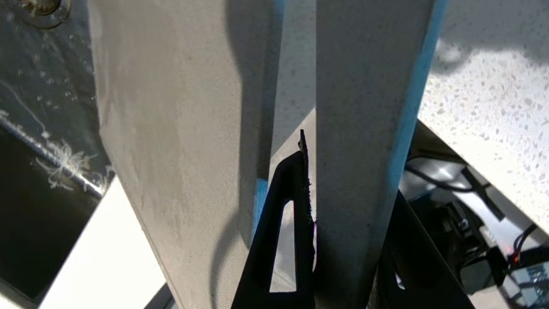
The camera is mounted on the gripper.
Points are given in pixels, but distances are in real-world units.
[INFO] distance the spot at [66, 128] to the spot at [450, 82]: 25.5 inches
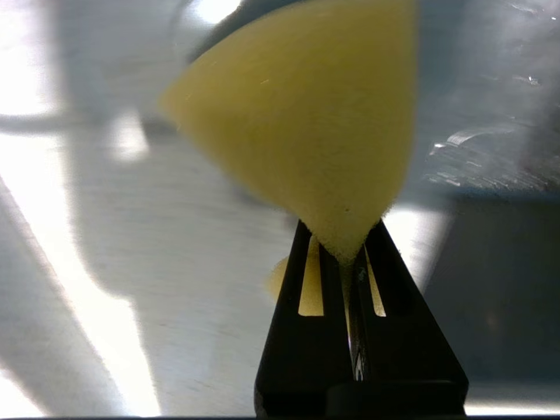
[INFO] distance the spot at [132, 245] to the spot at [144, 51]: 4.0 inches
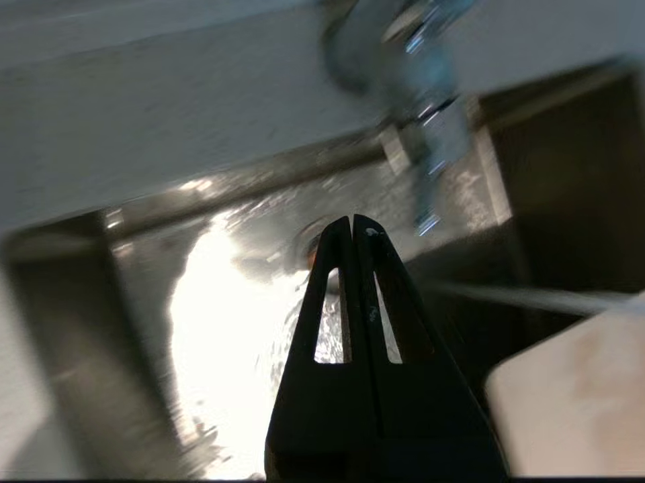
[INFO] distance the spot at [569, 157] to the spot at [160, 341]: 19.2 inches
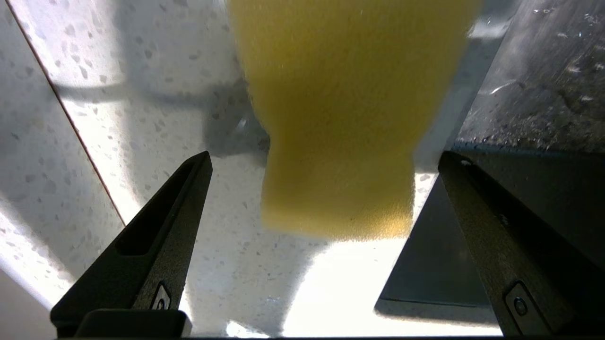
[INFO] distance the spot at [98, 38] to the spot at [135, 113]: 1.2 inches
